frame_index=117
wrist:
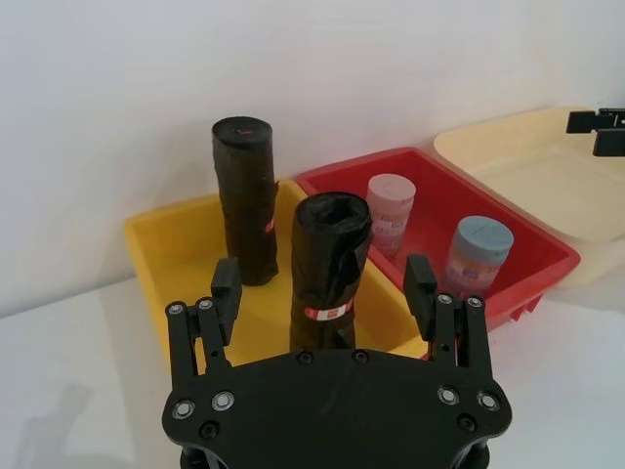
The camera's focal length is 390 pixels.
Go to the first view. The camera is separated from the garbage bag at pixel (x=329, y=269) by 23.1cm.
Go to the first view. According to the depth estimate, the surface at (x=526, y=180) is 61.4cm from the camera.
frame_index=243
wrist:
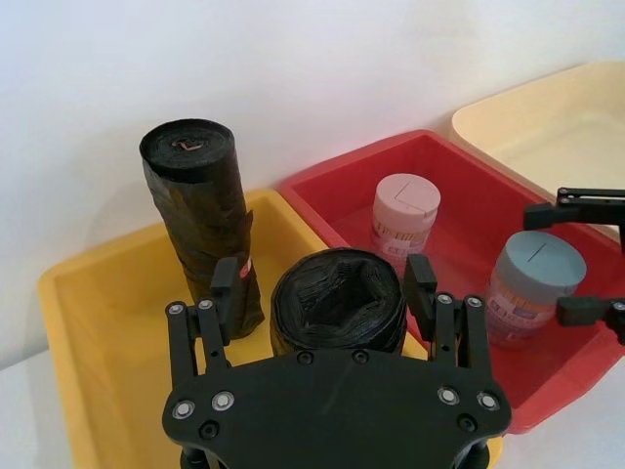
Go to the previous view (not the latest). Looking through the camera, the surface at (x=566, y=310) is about 41.0cm away.
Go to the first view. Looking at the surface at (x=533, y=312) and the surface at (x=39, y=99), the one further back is the surface at (x=533, y=312).
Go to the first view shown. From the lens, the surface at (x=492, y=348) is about 36.7cm away.
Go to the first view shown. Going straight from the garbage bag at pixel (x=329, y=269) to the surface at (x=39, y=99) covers 23.5cm.
